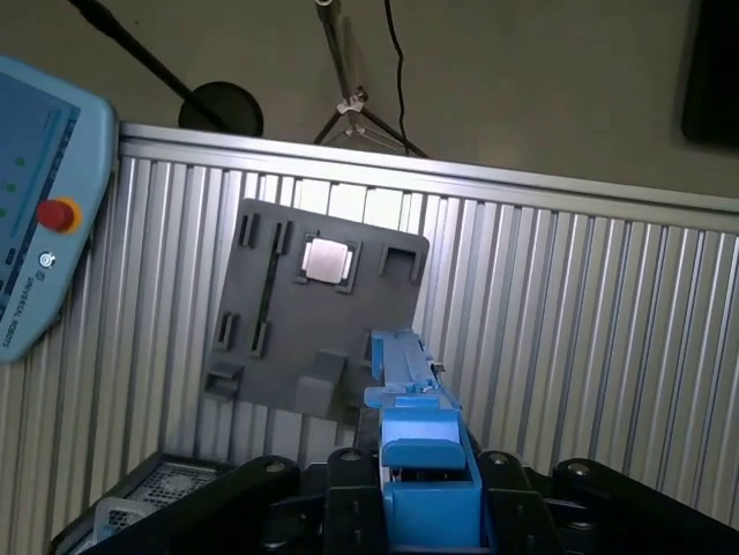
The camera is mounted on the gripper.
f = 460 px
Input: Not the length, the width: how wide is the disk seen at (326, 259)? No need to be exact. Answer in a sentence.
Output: My estimate is 51mm.
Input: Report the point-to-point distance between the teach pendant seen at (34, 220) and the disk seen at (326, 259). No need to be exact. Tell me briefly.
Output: ~304mm
